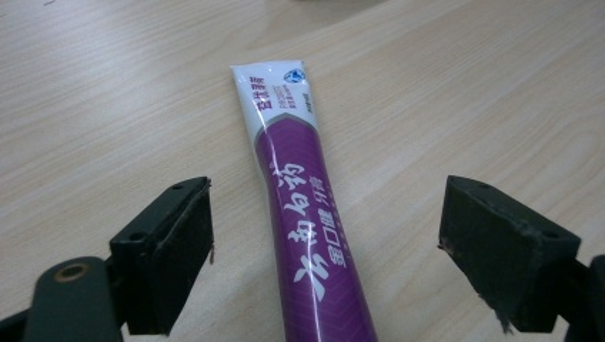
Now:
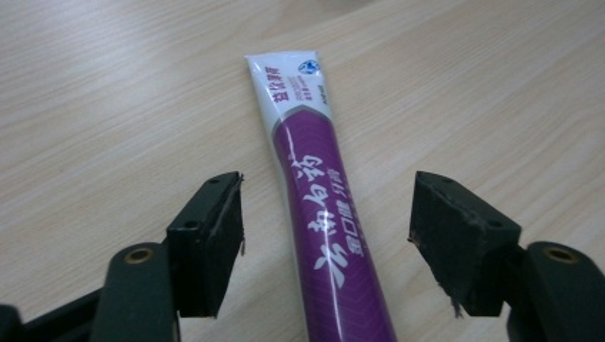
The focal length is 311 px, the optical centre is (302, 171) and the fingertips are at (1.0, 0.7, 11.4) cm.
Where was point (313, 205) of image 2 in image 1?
[293, 214]
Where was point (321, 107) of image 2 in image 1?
[306, 115]
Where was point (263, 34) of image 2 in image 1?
[250, 45]
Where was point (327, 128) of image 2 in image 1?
[311, 136]
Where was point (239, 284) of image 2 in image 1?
[218, 299]
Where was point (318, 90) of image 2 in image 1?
[303, 98]
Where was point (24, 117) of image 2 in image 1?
[5, 131]
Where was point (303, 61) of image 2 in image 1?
[288, 71]
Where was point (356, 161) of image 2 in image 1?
[342, 169]
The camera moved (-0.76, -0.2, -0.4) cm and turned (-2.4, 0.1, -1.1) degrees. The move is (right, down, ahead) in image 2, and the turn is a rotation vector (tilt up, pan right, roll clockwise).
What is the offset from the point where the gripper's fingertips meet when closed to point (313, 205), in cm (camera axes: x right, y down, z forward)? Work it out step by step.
Same point in image 1: (293, 214)
Lens distortion: small
Corrected for the turn = (293, 214) rotated by (2.4, -0.1, 1.1) degrees = (292, 201)
Disparity in x = 292 - 313 = -21 px
Pixels from centre = 292 - 302 = -10 px
Depth = (focal length × move right - pixels from centre × move ahead) / disparity = (311 × (-0.76) - (-10) × (-0.4)) / (-21) = (-236.36 - 4) / (-21) = -240.36 / (-21) = 11.4 cm
Right of the camera = (x - centre x) × depth / focal length = (313 - 302) × 11.4 / 311 = 0.4 cm
Down from the camera = (y - centre y) × depth / focal length = (205 - 171) × 11.4 / 311 = 1.2 cm
From the fingertips = (right, down, depth) - fingertips = (0.4, 1.2, 11.4) - (1.0, 0.7, 11.4) = (-0.6, 0.5, 0.0) cm
Between the fingers? yes
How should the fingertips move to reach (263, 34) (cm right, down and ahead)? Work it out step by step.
Same point in image 1: (250, 45)
Lens distortion: small
Corrected for the turn = (250, 45) rotated by (2.4, -0.1, 1.1) degrees = (251, 29)
Disparity in x = 251 - 263 = -12 px
Pixels from centre = 251 - 302 = -51 px
Depth = (focal length × move right - pixels from centre × move ahead) / disparity = (311 × (-0.76) - (-51) × (-0.4)) / (-12) = (-236.36 - 20.4) / (-12) = -256.76 / (-12) = 21.4 cm
Right of the camera = (x - centre x) × depth / focal length = (263 - 302) × 21.4 / 311 = -2.7 cm
Down from the camera = (y - centre y) × depth / focal length = (34 - 171) × 21.4 / 311 = -9.4 cm
From the fingertips = (right, down, depth) - fingertips = (-2.7, -9.4, 21.4) - (1.0, 0.7, 11.4) = (-3.7, -10.1, 10.0) cm
Between the fingers? no
